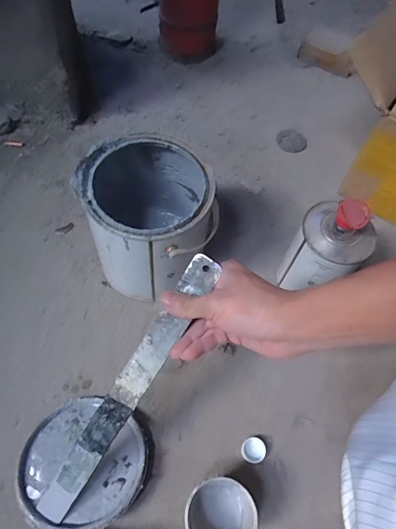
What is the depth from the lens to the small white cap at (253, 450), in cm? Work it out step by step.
Edge pixels: (253, 436), (253, 464)
Actual size across the line of sight ~ 3.8 cm
Apparent size = 464 - 436 = 28 px
Focal length ~ 390 px
Distance from the camera = focal length * actual size / apparent size = 390 * 3.8 / 28 = 52.9 cm
